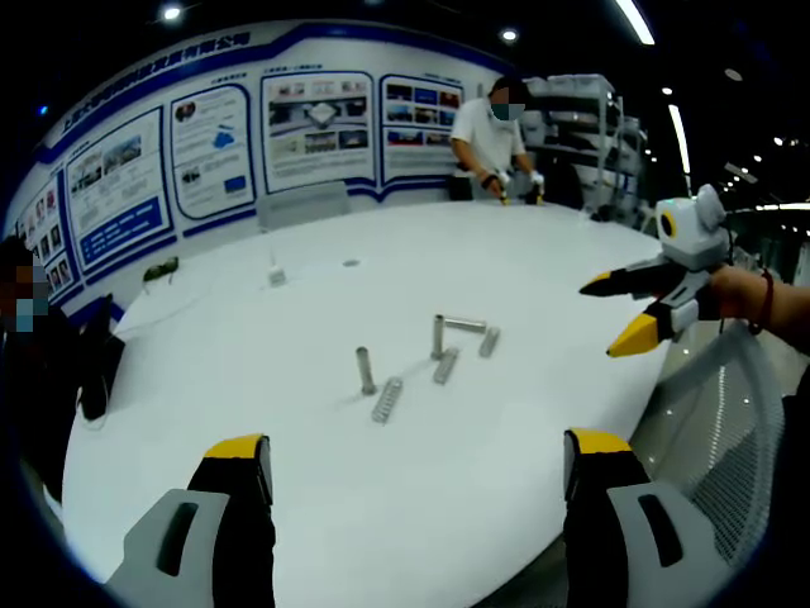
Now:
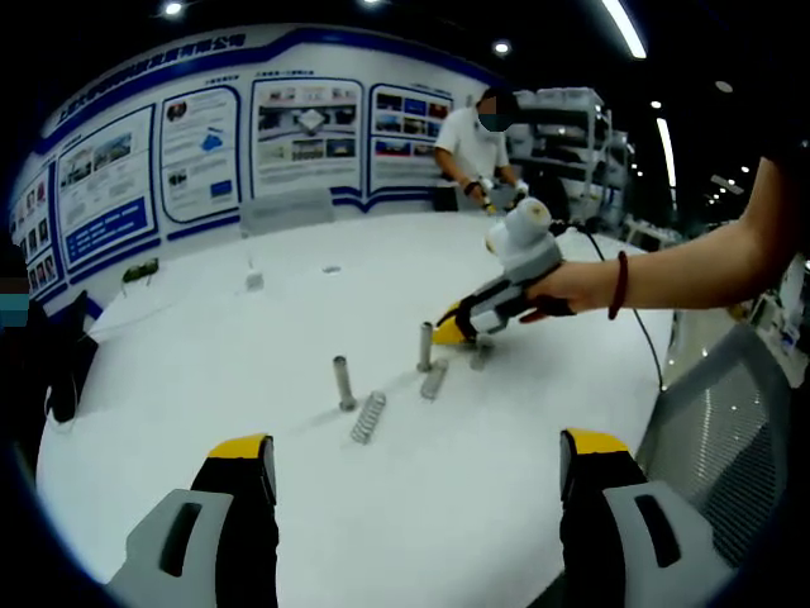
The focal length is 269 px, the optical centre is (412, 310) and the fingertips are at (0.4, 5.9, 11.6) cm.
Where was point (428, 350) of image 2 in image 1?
[440, 340]
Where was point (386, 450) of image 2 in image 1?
[403, 432]
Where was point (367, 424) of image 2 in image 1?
[385, 406]
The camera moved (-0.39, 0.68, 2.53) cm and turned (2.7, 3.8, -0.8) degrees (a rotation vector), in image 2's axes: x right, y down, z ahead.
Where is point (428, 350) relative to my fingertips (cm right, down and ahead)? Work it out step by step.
In image 1: (440, 340)
Lens distortion: small
With the camera's turn undone = (440, 340) rotated by (-2.7, -3.8, 0.8) degrees = (422, 353)
Disparity in x = 422 - 428 = -6 px, too small to triangulate
Estimated depth ≈ 27.9 cm
Right of the camera = (x - centre x) · depth / focal length = (428 - 412) · 27.9 / 269 = 1.7 cm
Down from the camera = (y - centre y) · depth / focal length = (350 - 310) · 27.9 / 269 = 4.1 cm
From the fingertips = (right, down, depth) - fingertips = (1.7, 4.1, 27.9) - (0.4, 5.9, 11.6) = (1.3, -1.8, 16.3) cm
Between the fingers? no
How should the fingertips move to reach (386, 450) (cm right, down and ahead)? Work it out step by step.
In image 1: (403, 432)
Lens distortion: small
With the camera's turn undone = (403, 432) rotated by (-2.7, -3.8, 0.8) degrees = (383, 448)
Disparity in x = 383 - 386 = -3 px, too small to triangulate
Estimated depth ≈ 20.2 cm
Right of the camera ≈ -2.1 cm
Down from the camera ≈ 11.7 cm
From the fingertips = (right, down, depth) - fingertips = (-2.1, 11.7, 20.2) - (0.4, 5.9, 11.6) = (-2.5, 5.8, 8.6) cm
Between the fingers? no
